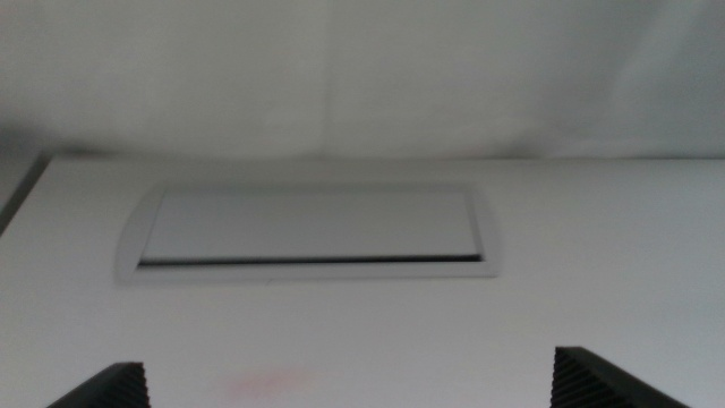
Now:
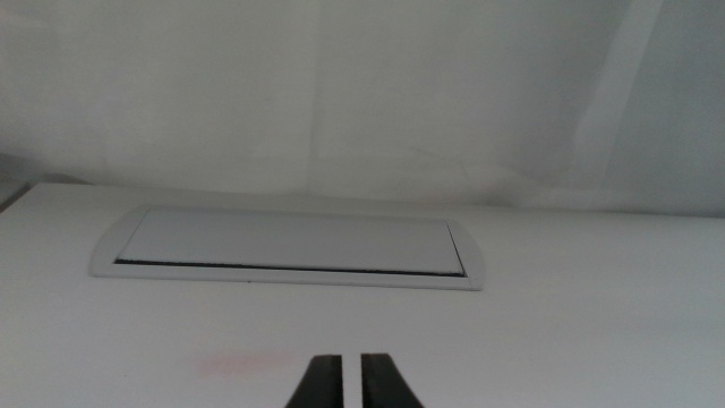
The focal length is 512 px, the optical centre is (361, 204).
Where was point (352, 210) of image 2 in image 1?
[369, 176]
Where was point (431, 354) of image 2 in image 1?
[446, 360]
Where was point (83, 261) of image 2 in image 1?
[108, 264]
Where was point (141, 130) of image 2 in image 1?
[143, 107]
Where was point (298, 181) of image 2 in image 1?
[311, 147]
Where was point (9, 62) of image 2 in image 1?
out of view
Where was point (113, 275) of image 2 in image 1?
[139, 283]
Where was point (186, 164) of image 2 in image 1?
[194, 136]
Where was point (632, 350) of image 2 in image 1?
[645, 345]
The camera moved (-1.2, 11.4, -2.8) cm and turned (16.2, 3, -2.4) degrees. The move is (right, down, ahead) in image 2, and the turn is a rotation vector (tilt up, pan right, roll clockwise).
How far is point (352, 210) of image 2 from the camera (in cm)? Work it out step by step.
Same point in image 1: (369, 176)
Lens distortion: small
Corrected for the turn = (369, 176) rotated by (-16.2, -3, 2.4) degrees = (340, 323)
Shift in y = 323 − 210 = 113 px
Pixels from centre = 323 − 204 = 119 px
Depth = (focal length × move down − pixels from centre × move ahead) ÷ shift = (512 × 11.4 − 119 × (-2.8)) ÷ 113 = (5836.8 − (-333.2)) ÷ 113 = 6170 ÷ 113 = 54.6 cm
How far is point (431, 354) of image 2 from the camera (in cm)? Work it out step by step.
Same point in image 1: (446, 360)
Lens distortion: small
Corrected for the turn = (446, 360) rotated by (-16.2, -3, 2.4) degrees = (418, 540)
Shift in y = 540 − 354 = 186 px
Pixels from centre = 540 − 204 = 336 px
Depth = (focal length × move down − pixels from centre × move ahead) ÷ shift = (512 × 11.4 − 336 × (-2.8)) ÷ 186 = (5836.8 − (-940.8)) ÷ 186 = 6777.6 ÷ 186 = 36.4 cm
